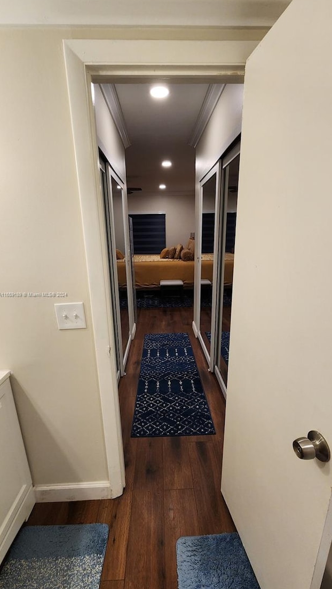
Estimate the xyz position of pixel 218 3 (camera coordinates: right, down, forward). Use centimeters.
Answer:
(18, -100, 80)

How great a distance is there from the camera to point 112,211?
213 cm

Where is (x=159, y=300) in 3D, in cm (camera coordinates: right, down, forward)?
(-14, 13, 503)

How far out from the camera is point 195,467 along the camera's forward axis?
155cm

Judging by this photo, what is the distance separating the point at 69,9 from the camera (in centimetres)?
81

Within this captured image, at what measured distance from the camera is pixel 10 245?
1.02 m

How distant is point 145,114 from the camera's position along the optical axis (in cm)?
233

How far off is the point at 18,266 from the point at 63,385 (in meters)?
0.63

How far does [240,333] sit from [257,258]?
35cm

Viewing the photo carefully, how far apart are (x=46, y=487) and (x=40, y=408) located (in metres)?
0.53

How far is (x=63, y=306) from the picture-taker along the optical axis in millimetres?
1092

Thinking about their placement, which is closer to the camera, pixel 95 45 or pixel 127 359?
pixel 95 45

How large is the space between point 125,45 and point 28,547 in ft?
7.43

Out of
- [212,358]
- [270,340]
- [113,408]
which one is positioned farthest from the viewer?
[212,358]

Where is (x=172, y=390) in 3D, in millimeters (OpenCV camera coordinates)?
(66, 940, 2287)

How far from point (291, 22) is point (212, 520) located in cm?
205

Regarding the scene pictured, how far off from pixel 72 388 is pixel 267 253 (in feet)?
3.66

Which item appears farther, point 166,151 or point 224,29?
point 166,151

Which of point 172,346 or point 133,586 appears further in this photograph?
point 172,346

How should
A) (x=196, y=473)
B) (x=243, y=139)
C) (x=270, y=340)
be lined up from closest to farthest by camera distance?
(x=270, y=340)
(x=243, y=139)
(x=196, y=473)

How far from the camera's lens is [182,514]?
4.21 feet

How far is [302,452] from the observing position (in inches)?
23.4

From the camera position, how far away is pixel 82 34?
0.87 meters
